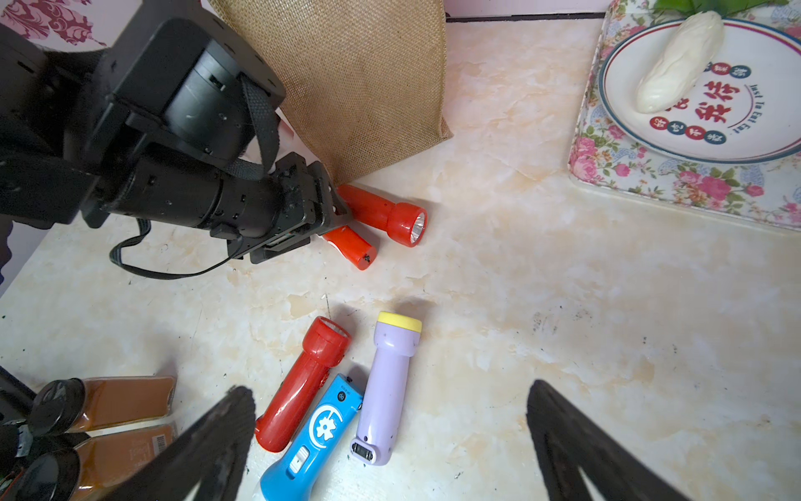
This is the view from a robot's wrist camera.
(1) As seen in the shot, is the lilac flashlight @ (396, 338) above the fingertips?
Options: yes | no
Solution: yes
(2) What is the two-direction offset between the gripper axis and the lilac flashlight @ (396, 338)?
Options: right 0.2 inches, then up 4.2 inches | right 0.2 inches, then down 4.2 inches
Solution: right 0.2 inches, then down 4.2 inches
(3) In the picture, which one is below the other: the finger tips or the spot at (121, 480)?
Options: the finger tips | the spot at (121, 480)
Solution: the spot at (121, 480)
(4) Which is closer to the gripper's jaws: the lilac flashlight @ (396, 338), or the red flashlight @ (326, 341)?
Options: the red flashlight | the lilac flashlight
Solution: the lilac flashlight
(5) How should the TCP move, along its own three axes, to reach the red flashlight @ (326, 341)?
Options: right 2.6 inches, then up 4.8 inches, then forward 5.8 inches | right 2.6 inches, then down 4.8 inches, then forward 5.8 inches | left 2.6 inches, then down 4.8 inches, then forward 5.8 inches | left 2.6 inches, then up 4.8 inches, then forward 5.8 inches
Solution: left 2.6 inches, then down 4.8 inches, then forward 5.8 inches
